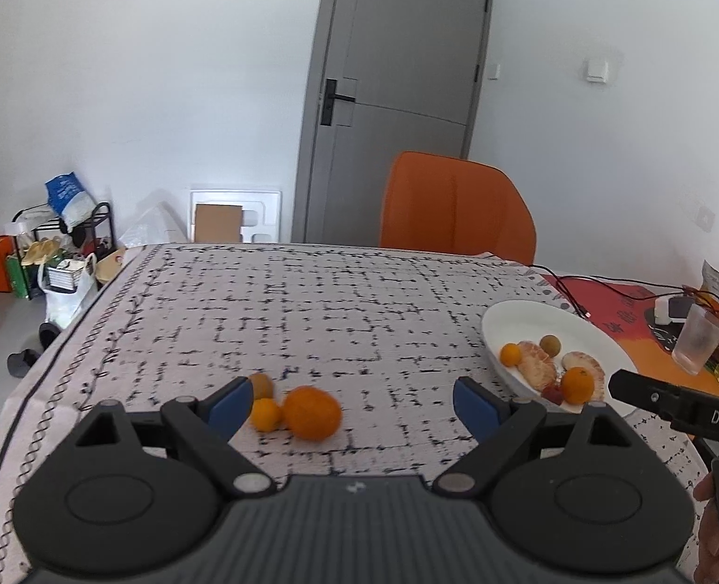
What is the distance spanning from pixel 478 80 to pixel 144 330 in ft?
6.208

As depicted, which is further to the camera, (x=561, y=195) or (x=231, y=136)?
(x=231, y=136)

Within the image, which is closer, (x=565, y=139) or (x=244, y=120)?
(x=565, y=139)

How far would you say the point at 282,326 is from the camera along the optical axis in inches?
13.85

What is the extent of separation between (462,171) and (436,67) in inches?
40.06

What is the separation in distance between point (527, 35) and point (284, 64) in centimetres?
114.0

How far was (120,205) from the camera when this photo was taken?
4.881 feet

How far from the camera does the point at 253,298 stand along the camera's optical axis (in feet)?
1.286

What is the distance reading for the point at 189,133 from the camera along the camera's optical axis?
1422 millimetres

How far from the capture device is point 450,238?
0.884 metres

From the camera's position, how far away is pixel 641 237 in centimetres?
76.5

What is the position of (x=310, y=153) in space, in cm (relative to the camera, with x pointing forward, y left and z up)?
(159.3, 23.5, 67.3)

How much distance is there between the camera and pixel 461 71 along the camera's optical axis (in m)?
1.507

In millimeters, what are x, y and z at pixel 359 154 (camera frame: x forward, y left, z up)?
(1644, -1, 684)

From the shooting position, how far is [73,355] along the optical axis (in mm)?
249

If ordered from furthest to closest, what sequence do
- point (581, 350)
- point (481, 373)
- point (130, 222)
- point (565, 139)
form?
1. point (130, 222)
2. point (565, 139)
3. point (581, 350)
4. point (481, 373)

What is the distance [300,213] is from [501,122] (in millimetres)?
1102
